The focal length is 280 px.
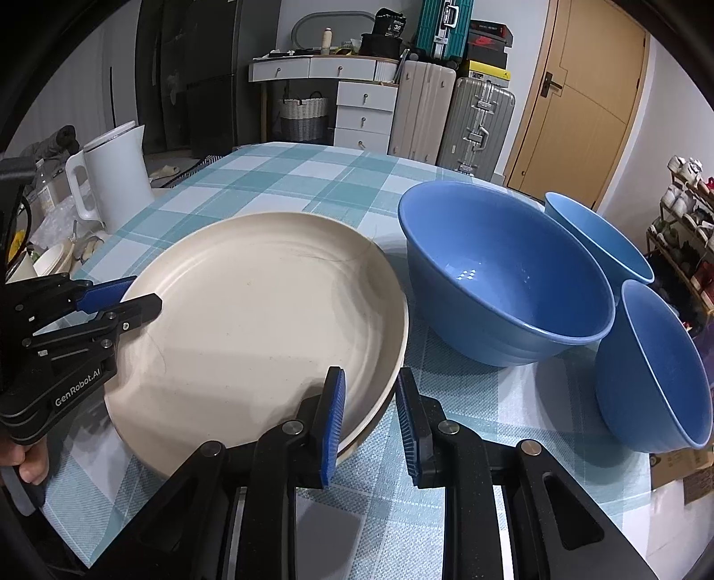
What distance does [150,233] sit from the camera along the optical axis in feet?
0.987

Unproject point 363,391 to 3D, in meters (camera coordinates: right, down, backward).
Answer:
(-0.003, 0.044, -0.141)

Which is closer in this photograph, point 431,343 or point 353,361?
point 353,361

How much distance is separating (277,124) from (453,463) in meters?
2.370

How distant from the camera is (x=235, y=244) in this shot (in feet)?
0.627

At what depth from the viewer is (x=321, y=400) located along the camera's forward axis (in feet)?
0.294

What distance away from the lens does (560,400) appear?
7.74 inches

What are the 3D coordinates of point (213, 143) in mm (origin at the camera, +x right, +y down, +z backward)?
(-1309, -1386, -1703)

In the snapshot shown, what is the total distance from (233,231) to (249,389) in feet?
0.401

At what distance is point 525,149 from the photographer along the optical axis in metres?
1.781

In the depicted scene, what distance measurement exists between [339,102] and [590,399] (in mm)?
1979

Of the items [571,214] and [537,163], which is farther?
[537,163]

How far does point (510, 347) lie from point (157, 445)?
0.207m

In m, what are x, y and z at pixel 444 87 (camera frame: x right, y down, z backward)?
(0.456, -1.354, -1.215)

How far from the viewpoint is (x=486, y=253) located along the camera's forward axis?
0.264 meters

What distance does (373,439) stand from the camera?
165 millimetres

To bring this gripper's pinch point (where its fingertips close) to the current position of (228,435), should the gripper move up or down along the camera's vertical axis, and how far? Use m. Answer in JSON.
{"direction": "down", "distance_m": 0.030}

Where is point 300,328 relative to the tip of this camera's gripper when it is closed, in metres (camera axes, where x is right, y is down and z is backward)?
(-0.045, -0.024, -0.041)

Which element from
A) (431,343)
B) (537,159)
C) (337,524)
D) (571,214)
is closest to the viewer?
(337,524)

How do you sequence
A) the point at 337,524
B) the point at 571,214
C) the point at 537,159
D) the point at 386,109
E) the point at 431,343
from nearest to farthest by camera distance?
1. the point at 337,524
2. the point at 431,343
3. the point at 571,214
4. the point at 386,109
5. the point at 537,159

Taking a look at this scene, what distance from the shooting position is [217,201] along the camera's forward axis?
360 millimetres

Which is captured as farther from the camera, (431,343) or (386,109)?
(386,109)

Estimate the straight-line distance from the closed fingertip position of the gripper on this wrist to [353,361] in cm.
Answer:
3.0

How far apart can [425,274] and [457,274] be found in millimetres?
118

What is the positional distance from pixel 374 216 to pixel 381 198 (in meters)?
0.060

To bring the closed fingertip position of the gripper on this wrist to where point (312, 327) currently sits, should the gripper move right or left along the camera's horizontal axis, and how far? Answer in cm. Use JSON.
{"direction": "left", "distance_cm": 3.8}

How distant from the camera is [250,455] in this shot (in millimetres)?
66
